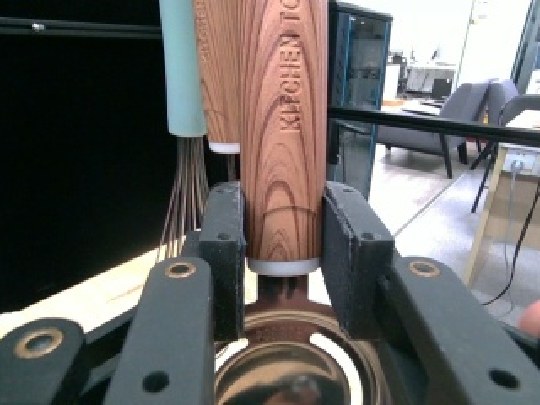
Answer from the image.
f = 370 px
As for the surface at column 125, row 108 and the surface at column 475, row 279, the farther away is the surface at column 475, row 279.
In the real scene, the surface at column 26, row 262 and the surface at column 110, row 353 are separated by 1.25 m, point to point.
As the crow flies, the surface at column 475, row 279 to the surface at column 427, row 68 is 3.65 m.
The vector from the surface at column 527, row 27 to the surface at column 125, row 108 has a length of 4.37 m.
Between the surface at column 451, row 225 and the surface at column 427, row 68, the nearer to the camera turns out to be the surface at column 451, row 225.
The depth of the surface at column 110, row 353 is 0.07 m.
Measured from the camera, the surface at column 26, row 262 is 1.09 m away.
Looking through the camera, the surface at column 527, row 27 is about 3.84 m away.
